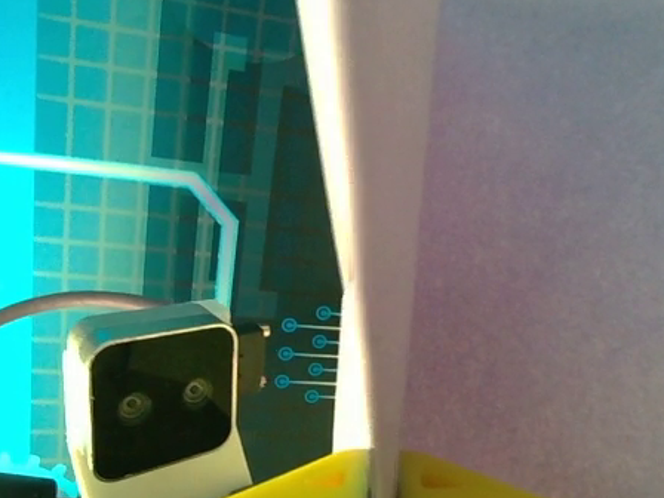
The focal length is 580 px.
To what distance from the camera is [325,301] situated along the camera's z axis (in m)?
0.692

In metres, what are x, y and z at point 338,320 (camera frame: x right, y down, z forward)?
(0.009, 0.086, 0.698)

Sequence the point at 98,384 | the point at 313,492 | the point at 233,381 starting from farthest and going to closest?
the point at 233,381, the point at 98,384, the point at 313,492

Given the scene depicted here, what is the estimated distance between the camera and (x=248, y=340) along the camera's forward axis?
0.182 metres

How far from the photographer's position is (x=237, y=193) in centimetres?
64.9

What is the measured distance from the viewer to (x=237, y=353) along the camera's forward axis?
0.180 meters

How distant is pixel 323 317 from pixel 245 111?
0.252m

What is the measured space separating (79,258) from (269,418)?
28.7 centimetres

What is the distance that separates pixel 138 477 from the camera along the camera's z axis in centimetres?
17.5

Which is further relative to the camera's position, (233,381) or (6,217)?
(6,217)

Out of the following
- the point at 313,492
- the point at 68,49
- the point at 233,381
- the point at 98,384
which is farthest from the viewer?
the point at 68,49

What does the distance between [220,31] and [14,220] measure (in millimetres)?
284

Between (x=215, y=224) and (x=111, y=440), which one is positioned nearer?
(x=111, y=440)

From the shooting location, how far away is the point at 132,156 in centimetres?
62.3

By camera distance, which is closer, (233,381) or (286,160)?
(233,381)

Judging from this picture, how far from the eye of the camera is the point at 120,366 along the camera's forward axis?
0.535ft

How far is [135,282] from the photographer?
65.3 cm

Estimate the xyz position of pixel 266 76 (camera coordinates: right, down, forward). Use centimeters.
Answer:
(-6.9, -18.3, 62.5)

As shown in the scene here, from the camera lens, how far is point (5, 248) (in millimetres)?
615

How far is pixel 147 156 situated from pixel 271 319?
227 millimetres

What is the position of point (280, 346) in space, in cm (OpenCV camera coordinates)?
(-6.0, 11.6, 69.8)

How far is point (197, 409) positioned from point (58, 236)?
514mm

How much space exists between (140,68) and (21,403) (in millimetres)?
384
